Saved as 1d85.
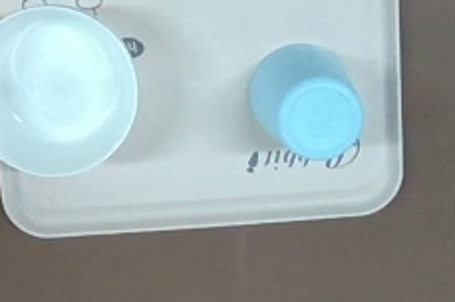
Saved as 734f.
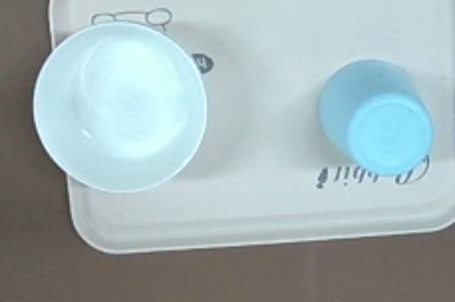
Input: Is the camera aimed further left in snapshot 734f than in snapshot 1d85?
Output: yes
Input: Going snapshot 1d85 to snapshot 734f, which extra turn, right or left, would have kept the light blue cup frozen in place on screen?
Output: right
